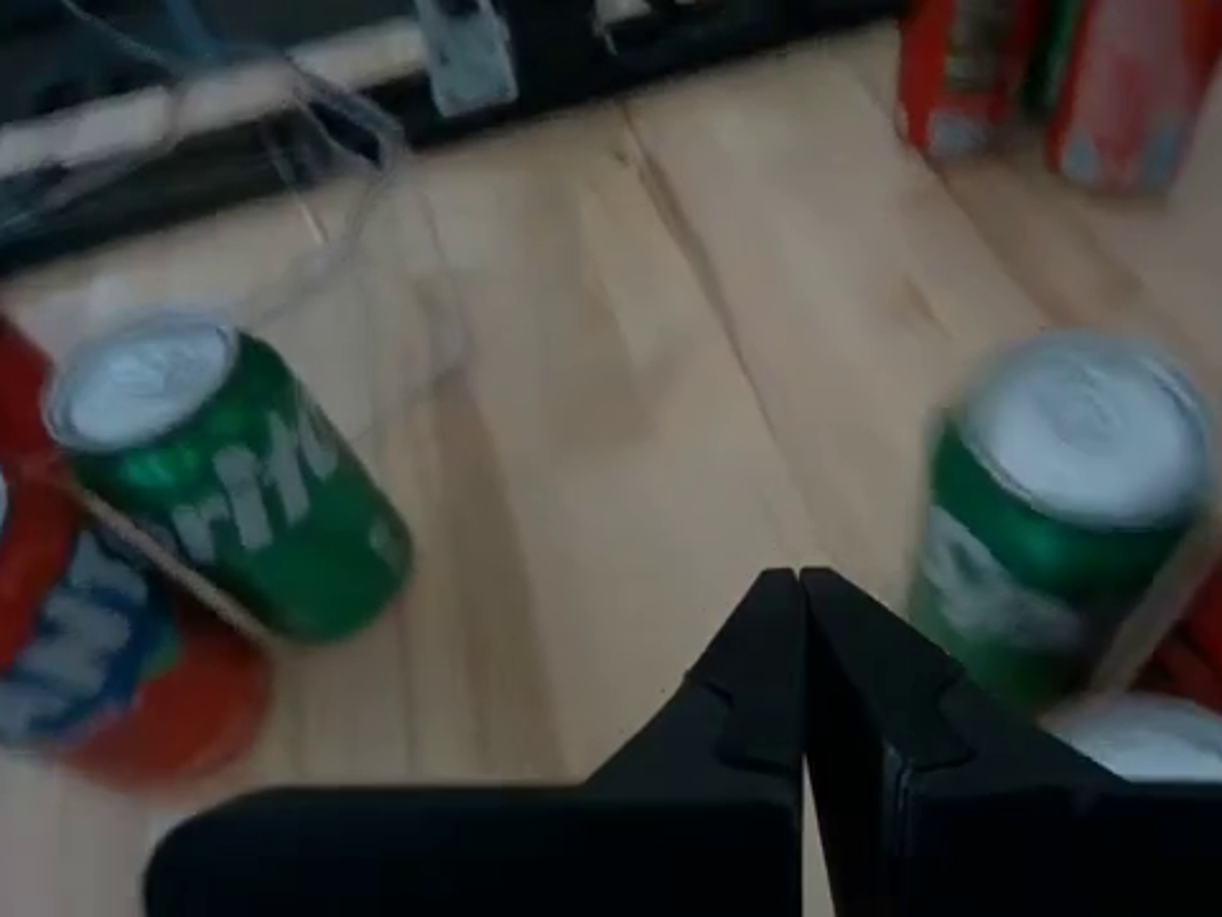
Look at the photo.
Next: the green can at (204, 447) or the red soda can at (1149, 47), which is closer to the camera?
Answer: green can
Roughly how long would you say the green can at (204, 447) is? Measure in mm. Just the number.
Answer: 128
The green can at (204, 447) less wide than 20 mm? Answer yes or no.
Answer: no
